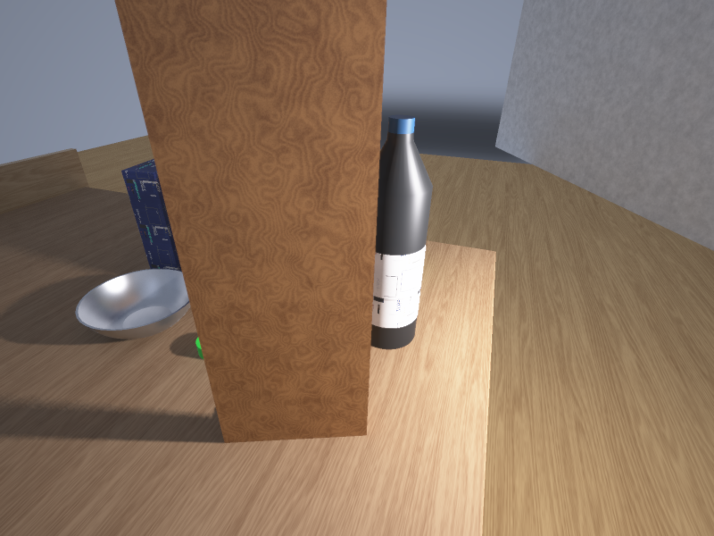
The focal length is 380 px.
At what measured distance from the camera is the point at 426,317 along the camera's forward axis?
62.0 centimetres

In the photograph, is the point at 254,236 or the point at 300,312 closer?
the point at 254,236

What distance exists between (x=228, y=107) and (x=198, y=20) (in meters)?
0.049

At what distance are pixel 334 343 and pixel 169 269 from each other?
416 millimetres

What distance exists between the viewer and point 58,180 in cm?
107.1

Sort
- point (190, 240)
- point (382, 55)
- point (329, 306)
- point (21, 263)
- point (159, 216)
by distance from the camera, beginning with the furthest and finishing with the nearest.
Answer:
point (21, 263) → point (159, 216) → point (329, 306) → point (190, 240) → point (382, 55)

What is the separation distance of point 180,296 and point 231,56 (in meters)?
0.483

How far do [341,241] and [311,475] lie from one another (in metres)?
0.250

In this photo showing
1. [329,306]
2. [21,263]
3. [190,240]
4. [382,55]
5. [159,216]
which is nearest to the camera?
[382,55]

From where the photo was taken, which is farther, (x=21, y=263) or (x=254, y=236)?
(x=21, y=263)

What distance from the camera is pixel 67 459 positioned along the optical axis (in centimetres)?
39.9

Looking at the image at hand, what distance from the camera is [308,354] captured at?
362mm

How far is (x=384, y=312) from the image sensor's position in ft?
1.705

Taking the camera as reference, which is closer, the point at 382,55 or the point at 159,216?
the point at 382,55

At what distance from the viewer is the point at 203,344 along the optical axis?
347mm

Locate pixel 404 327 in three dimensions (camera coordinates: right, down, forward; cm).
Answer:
(6.8, 8.4, 53.9)

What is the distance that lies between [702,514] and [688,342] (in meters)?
0.942

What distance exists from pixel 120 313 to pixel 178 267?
0.369 ft

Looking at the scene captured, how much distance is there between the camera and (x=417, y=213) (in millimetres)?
453

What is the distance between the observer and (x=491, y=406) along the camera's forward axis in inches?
57.51

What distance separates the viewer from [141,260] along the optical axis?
2.512 feet

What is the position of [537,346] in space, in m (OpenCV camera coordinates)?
(0.838, 0.362, 1.761)

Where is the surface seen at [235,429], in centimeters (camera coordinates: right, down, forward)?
(-13.1, 17.3, 40.8)
